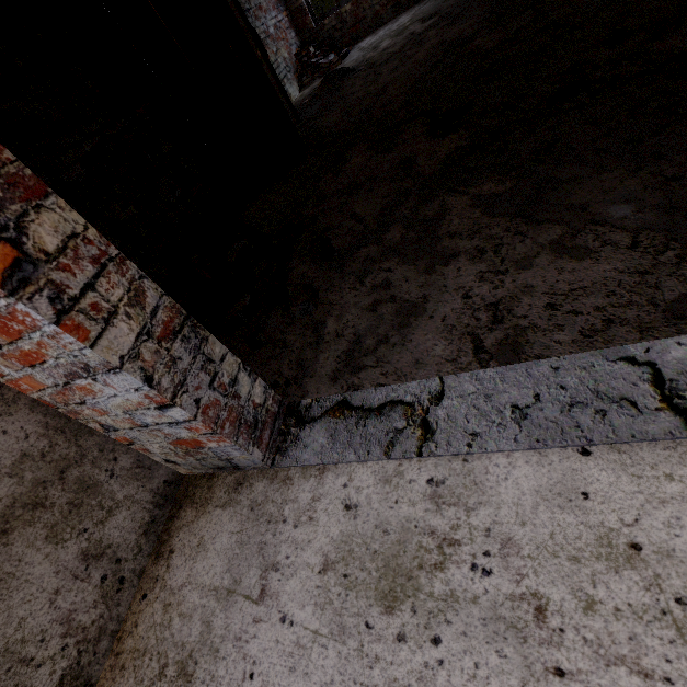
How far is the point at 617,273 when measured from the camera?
1.23 m

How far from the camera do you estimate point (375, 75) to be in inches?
202

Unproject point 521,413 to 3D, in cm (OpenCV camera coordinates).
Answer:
(55, 22, 108)

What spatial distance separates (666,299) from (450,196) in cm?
126

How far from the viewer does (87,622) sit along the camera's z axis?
1197 mm

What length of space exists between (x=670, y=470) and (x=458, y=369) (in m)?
0.61

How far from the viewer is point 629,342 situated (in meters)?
1.06

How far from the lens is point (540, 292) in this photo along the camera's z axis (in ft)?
4.36

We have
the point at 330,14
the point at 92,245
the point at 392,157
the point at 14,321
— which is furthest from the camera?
the point at 330,14

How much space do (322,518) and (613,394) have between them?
960mm

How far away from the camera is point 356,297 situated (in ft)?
6.11

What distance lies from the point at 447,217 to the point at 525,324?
0.92 metres

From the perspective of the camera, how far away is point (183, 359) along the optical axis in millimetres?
1155

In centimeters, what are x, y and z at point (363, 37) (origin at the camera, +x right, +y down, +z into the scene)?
(47, -719, 825)

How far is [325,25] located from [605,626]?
11.0 meters

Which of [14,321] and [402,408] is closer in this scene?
[14,321]

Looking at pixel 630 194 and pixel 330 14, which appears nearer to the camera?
pixel 630 194

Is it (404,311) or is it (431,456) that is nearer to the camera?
(431,456)

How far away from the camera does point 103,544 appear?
1.29 metres

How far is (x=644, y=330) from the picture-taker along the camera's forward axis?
1.06m

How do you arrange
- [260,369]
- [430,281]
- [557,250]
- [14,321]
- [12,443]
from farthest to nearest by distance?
1. [260,369]
2. [430,281]
3. [557,250]
4. [12,443]
5. [14,321]

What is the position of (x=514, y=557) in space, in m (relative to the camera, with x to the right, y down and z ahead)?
(0.43, 0.53, 0.88)

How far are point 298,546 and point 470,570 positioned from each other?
21.5 inches
